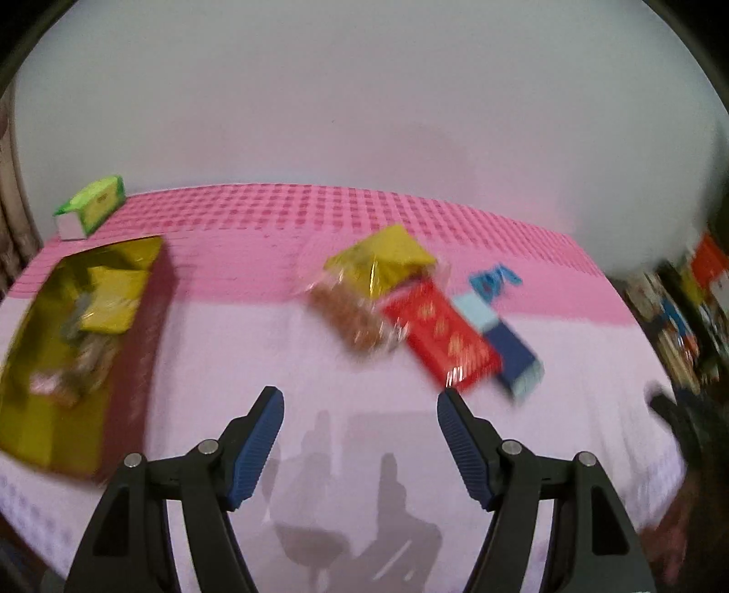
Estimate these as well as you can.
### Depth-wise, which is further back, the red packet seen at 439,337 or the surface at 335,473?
The red packet seen at 439,337, it's more distant.

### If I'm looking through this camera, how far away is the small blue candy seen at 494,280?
0.298 m, roughly.

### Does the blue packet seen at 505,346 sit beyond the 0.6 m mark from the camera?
No.

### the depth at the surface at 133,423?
About 0.128 m.

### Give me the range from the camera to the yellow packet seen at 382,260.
0.270 m from the camera.

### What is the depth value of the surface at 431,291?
Looks like 0.261 m.

